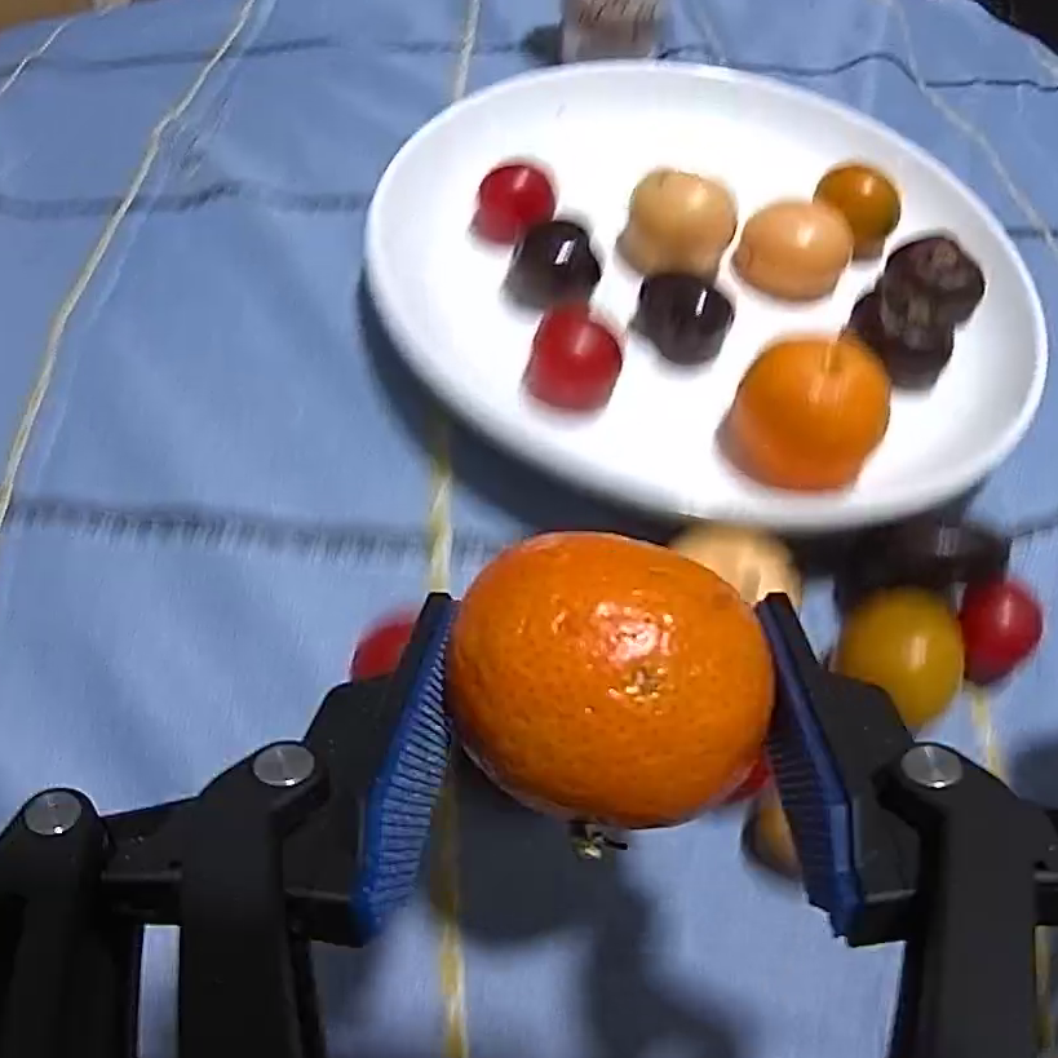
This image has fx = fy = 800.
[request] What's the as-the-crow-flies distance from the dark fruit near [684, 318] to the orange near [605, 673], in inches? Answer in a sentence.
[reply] A string stretched from the dark fruit near [684, 318] to the orange near [605, 673] would measure 7.2 in.
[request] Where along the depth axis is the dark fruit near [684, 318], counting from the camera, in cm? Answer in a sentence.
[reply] The estimated depth of the dark fruit near [684, 318] from the camera is 26.0 cm.
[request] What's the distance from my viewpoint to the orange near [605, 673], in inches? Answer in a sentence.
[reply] The camera is separated from the orange near [605, 673] by 3.5 in.
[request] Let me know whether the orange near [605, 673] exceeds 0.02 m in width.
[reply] yes
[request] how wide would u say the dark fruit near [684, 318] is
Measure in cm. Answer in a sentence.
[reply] The physical width of the dark fruit near [684, 318] comes out to 3.1 cm.
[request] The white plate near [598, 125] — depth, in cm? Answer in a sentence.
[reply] The white plate near [598, 125] lies at roughly 35.4 cm from the camera.
